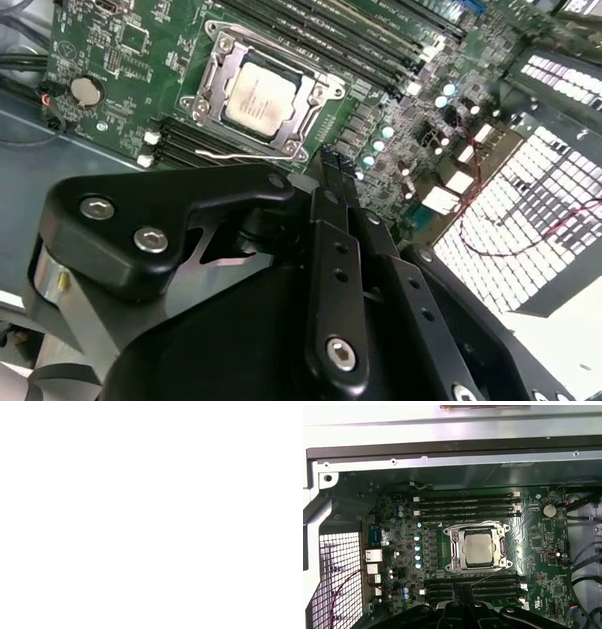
the cpu near (x=478, y=548) depth ... 28 cm
distance camera to the surface at (x=502, y=570) ... 28 cm
sensor-to-surface at (x=446, y=448) distance ... 14 cm
